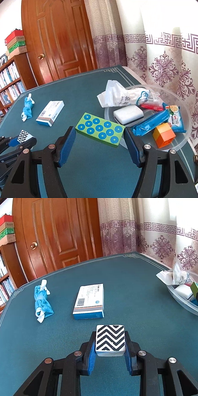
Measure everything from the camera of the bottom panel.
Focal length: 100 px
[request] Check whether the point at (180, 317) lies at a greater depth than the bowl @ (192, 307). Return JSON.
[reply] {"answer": true}
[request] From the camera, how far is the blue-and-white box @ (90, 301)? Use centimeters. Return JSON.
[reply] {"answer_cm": 22.7}
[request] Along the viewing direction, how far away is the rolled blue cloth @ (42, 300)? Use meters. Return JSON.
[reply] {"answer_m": 0.239}
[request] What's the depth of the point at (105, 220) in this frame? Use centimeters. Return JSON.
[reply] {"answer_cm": 54.2}
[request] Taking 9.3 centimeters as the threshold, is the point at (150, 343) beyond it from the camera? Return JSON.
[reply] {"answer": true}
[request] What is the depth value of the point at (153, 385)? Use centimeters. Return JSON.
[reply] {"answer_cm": 3.5}
